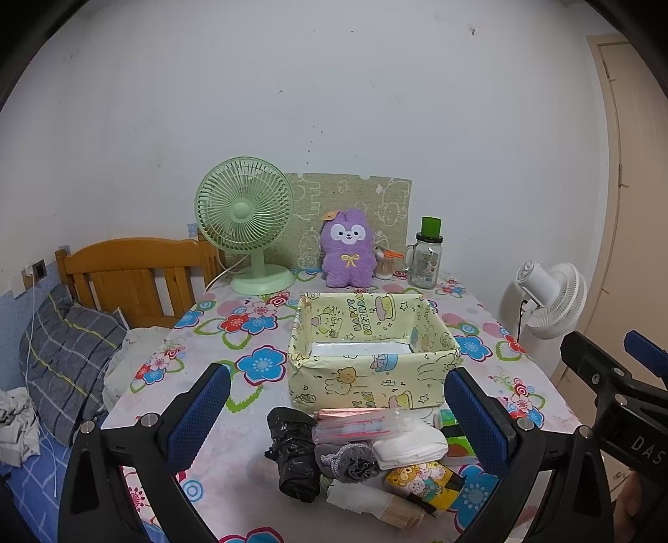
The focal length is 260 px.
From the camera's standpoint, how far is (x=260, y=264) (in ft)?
2.094

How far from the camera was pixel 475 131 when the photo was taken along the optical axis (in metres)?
0.604

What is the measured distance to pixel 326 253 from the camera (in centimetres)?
66.4

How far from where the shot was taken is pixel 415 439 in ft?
0.705

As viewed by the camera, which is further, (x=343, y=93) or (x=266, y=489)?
(x=343, y=93)

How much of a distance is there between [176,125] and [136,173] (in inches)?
8.57

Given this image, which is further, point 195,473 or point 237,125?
point 237,125

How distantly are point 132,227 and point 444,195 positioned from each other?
1048 mm

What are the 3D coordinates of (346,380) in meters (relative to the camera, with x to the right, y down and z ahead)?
(0.010, 0.093, 0.262)

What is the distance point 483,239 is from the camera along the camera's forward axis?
29.67 inches

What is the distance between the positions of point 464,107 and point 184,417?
90.8cm

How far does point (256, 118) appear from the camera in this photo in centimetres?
57.9

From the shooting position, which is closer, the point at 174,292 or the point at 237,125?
the point at 237,125

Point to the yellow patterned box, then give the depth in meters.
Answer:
(368, 382), 0.266 meters

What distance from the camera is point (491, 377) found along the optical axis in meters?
0.346

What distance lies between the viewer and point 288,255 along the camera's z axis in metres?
0.759

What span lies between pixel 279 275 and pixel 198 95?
0.627m

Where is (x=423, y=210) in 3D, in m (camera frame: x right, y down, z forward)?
(0.260, -0.246, 0.716)
